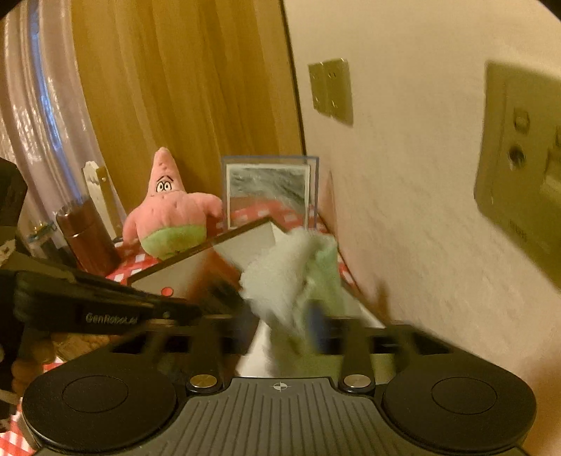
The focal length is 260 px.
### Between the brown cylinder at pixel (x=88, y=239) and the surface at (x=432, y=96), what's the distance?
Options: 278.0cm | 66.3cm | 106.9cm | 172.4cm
66.3cm

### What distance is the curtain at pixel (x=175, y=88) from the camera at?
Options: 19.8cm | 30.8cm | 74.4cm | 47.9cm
47.9cm

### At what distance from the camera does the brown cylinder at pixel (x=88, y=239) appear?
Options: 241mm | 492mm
492mm

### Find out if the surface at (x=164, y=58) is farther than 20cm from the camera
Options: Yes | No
Yes

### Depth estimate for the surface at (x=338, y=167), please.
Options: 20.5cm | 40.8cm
40.8cm

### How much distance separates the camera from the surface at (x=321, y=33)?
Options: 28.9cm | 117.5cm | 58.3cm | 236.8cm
28.9cm

